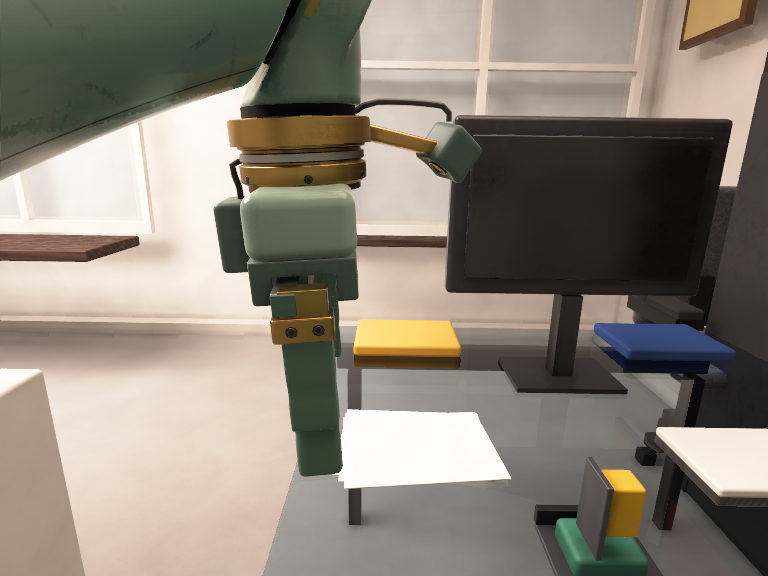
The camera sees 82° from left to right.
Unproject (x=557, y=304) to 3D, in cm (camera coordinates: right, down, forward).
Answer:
(42.2, 4.0, 107.6)

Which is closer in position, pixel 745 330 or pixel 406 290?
pixel 745 330

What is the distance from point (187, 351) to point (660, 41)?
12.347 feet

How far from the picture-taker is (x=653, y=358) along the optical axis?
4.018 ft

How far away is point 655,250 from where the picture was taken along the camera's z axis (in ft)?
3.330

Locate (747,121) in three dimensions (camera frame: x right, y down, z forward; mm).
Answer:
(1812, -830, 2206)

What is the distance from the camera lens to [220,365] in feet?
9.262

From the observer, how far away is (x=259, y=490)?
1.746m

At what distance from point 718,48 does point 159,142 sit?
11.362 feet

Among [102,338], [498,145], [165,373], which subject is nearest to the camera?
[498,145]

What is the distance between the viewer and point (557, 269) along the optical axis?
3.373 feet

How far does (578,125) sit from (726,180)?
77.81 inches

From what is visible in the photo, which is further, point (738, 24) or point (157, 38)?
point (738, 24)

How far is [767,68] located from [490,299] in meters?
1.981

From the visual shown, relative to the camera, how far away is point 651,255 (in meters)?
1.018

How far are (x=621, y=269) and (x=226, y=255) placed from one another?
1.022 metres

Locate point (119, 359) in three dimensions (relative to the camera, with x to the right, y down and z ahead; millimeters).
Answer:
(-1726, 467, 2888)

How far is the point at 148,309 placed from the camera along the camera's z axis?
3.410 m

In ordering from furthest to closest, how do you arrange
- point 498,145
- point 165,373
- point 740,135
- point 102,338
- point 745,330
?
point 102,338 > point 165,373 > point 740,135 > point 745,330 > point 498,145

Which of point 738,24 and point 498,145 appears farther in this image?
point 738,24

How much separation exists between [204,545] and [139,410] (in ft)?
3.511

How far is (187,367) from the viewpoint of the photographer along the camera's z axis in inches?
109.79

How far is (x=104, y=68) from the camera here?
0.345 ft
